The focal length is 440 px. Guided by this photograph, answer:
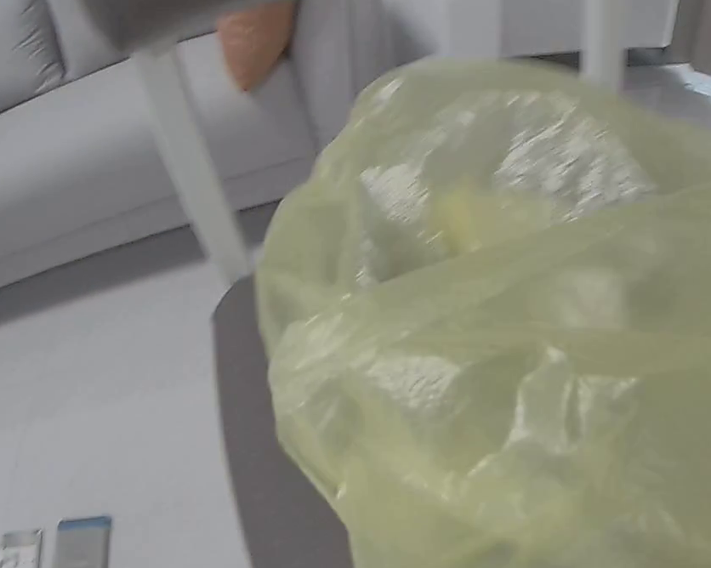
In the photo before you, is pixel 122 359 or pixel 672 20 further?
pixel 672 20

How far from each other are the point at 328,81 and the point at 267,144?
16.9cm

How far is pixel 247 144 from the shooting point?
2.820 feet

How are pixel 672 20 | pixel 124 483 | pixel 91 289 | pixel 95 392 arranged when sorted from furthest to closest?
pixel 672 20 → pixel 91 289 → pixel 95 392 → pixel 124 483

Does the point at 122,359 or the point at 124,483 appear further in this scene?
the point at 122,359

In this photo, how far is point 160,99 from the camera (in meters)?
0.255

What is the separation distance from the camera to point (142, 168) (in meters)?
0.873

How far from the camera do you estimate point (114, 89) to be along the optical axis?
37.90 inches

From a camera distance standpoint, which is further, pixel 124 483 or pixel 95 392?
pixel 95 392

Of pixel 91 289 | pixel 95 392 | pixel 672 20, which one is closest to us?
pixel 95 392

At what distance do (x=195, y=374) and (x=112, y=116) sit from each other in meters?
0.534

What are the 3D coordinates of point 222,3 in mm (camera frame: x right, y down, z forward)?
(-75, -141, 209)

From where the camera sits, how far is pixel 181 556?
0.613 metres

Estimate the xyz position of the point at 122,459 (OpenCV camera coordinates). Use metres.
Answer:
(-0.434, 0.307, 0.759)

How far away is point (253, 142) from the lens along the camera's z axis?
0.854 meters

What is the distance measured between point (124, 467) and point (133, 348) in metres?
0.282

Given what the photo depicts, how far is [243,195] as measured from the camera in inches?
37.97

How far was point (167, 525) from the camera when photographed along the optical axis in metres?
0.654

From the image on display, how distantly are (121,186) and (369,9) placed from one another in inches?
23.63

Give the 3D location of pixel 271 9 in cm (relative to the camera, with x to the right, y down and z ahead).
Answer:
(-16.6, -46.5, 70.6)

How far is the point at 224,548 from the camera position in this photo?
2.000 ft

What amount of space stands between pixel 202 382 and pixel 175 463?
16.4cm

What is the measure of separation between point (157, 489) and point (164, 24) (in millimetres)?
721
